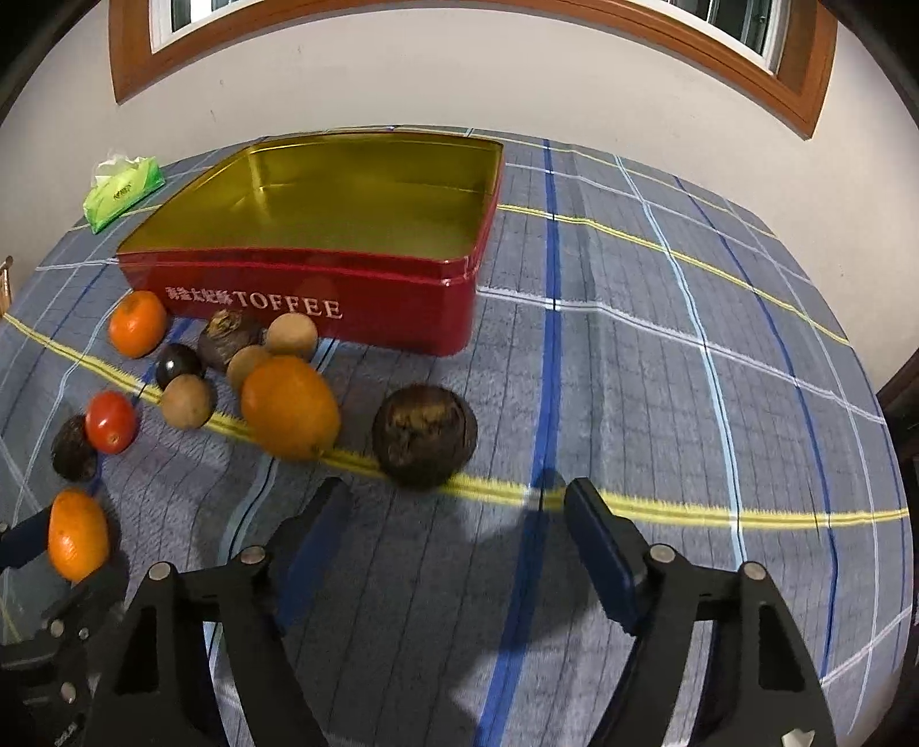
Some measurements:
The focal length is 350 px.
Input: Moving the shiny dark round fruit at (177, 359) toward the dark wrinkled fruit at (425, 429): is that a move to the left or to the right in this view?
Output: right
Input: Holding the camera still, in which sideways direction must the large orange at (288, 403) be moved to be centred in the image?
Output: right
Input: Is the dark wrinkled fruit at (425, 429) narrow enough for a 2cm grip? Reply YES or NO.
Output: NO
